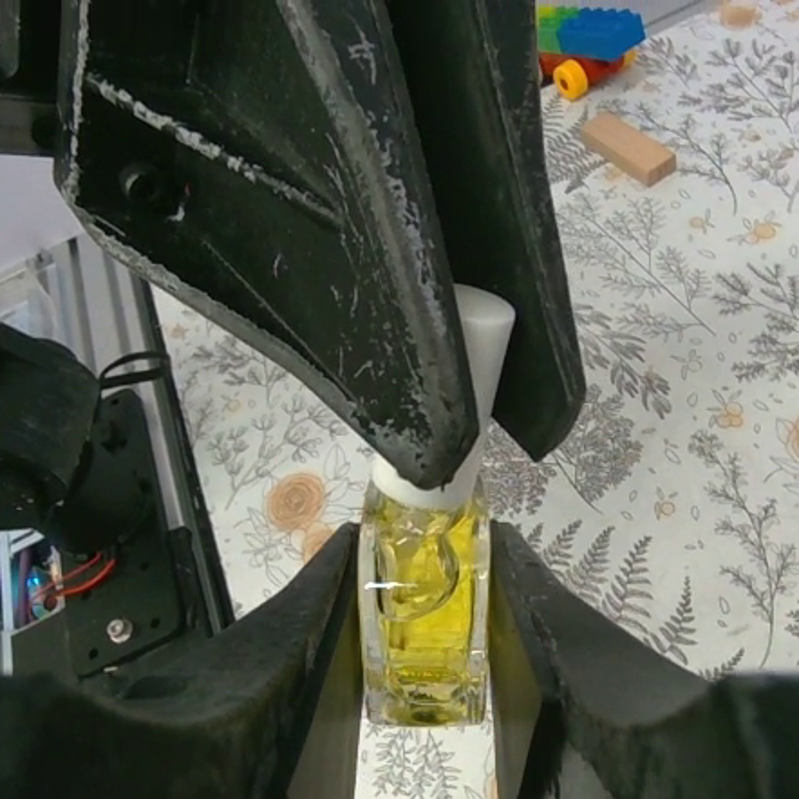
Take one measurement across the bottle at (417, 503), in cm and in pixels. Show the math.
Real size: about 1.9 cm
Opposite edges: (365, 500), (484, 509)
Size in pixels = sqrt((484 - 365)^2 + (509 - 500)^2) = 119 px
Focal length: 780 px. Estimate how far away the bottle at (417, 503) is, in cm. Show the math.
Depth = focal length * real size / size in pixels = 780 * 1.9 / 119 = 12.5 cm
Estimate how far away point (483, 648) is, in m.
0.13
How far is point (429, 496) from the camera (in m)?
0.12
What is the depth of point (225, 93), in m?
0.12
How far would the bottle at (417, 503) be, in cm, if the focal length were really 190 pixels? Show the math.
Depth = focal length * real size / size in pixels = 190 * 1.9 / 119 = 3.0 cm
